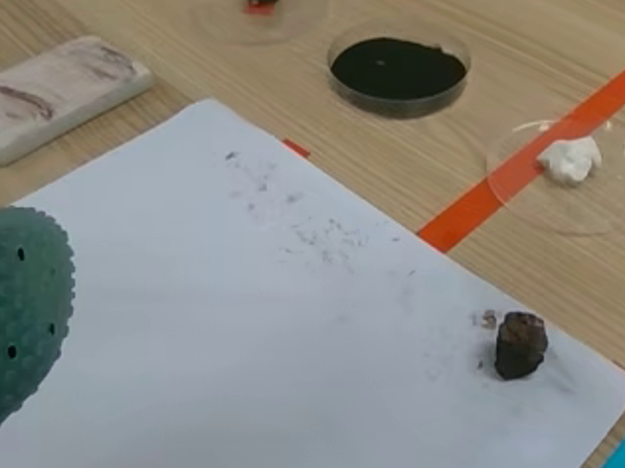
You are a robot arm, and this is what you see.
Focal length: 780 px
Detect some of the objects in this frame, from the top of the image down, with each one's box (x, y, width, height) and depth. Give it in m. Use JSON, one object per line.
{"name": "clear petri dish", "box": [326, 18, 145, 100], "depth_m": 0.489}
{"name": "black powder", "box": [330, 38, 137, 65], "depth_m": 0.489}
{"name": "white crumpled lump", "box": [538, 136, 63, 50], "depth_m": 0.422}
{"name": "dark brown rock", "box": [494, 312, 54, 69], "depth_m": 0.331}

